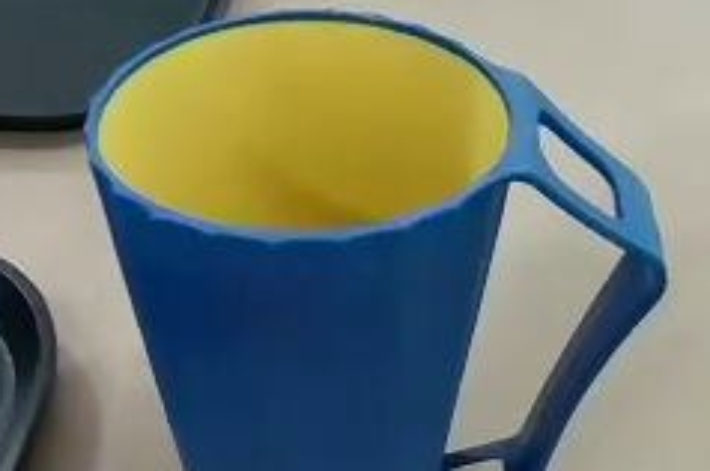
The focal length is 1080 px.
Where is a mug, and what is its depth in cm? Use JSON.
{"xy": [305, 171], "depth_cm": 23.9}
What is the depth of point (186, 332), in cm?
18.3
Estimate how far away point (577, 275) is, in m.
0.344
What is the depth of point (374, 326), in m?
0.180
